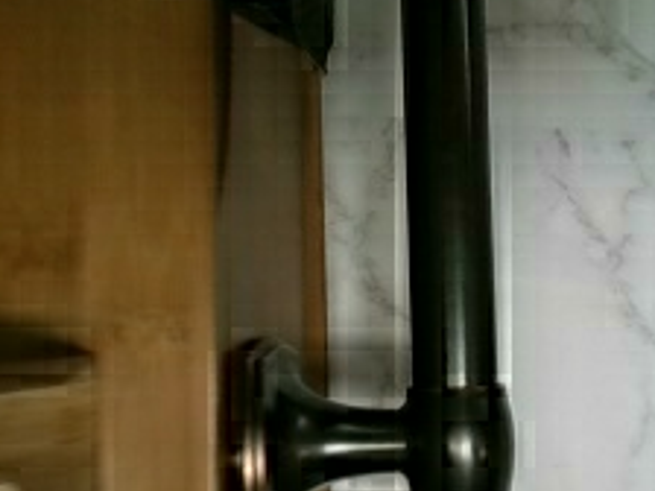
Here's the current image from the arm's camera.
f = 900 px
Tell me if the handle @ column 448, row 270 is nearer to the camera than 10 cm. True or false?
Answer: false
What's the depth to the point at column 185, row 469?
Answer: 17.5 cm
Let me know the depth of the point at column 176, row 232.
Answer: 17.7 cm
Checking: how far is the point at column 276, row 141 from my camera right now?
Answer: 24.3 cm
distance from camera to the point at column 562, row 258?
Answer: 29.5 cm
